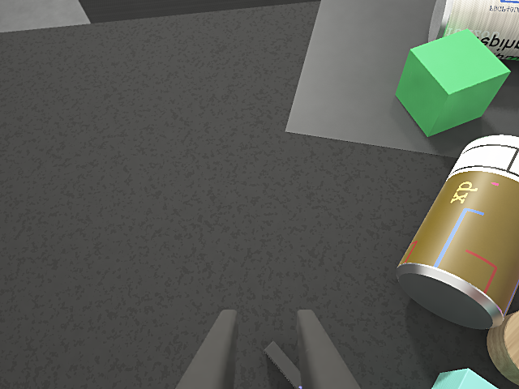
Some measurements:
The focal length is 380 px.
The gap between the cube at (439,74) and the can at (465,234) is 3.7 cm.
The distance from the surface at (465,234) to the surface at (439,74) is 14.0 cm.
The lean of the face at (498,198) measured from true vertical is 83 deg.
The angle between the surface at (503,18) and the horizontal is 51 deg.
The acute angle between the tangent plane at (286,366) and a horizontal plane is 0 deg.
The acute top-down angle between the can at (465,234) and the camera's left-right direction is 55 deg.
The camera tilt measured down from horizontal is 62 deg.
